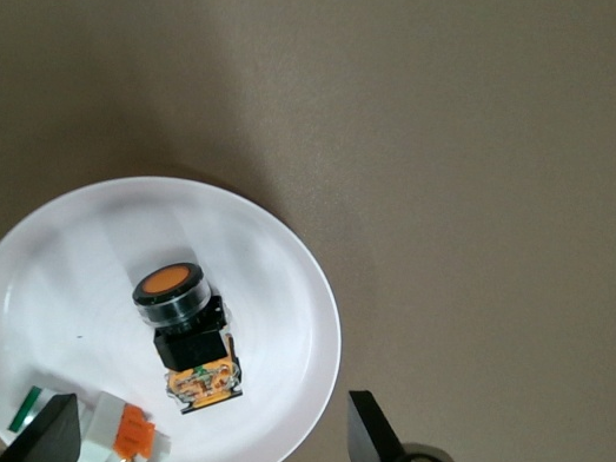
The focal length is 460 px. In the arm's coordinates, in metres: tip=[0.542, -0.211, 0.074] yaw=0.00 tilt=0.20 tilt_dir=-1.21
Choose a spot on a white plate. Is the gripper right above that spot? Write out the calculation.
White plate: pixel (53, 321)
Going straight down, the gripper lands at: (210, 332)
Error right in the picture ≈ -0.080 m
Error up in the picture ≈ -0.005 m (measured in the arm's xy plane; from this camera angle, the point appears above the landing spot)
Picture right, in the arm's axes = (cos(yaw), sin(yaw)) = (cos(0.00), sin(0.00)) = (1.000, 0.000)
Picture up, in the arm's axes = (-sin(yaw), cos(yaw)) = (0.000, 1.000)
Move = error right * picture right + error up * picture up = -0.080 * (1.000, 0.000) + (-0.005) * (0.000, 1.000) = (-0.080, -0.005) m
Target = tip + move = (0.542, -0.211) + (-0.080, -0.005) = (0.462, -0.216) m
Length of the move = sqrt((-0.080)^2 + (-0.005)^2) = 0.080 m
Lined up (within 0.02 m)? 0.080 >= 0.02, so no
